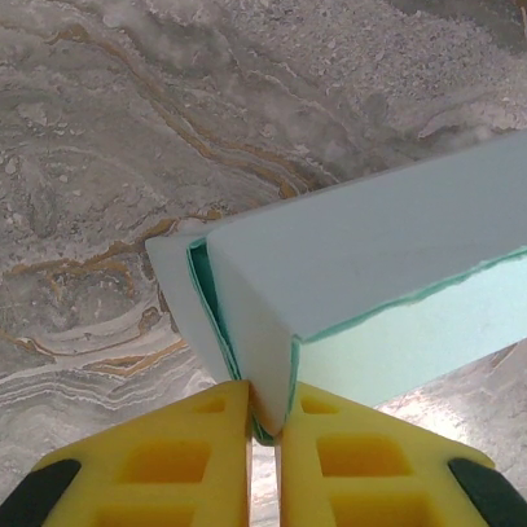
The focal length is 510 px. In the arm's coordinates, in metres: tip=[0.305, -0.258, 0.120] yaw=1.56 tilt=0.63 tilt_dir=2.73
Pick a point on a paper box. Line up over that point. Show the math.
Paper box: pixel (361, 289)
Spot straight below the gripper: (187, 346)
Gap right in the picture ~ 0.011 m
Gap up in the picture ~ 0.022 m
Picture right, in the arm's axes = (cos(yaw), sin(yaw)) = (cos(1.56), sin(1.56)) = (0.011, 1.000)
Picture up, in the arm's axes = (-sin(yaw), cos(yaw)) = (-1.000, 0.011)
Move = gap right * picture right + gap up * picture up = 0.011 * (0.011, 1.000) + 0.022 * (-1.000, 0.011) = (-0.022, 0.011) m
Target = tip + move = (0.305, -0.258) + (-0.022, 0.011) = (0.283, -0.247) m
Length of the move = sqrt((-0.022)**2 + 0.011**2) = 0.025 m
Lined up already (within 0.02 m)? 0.025 >= 0.02, so no
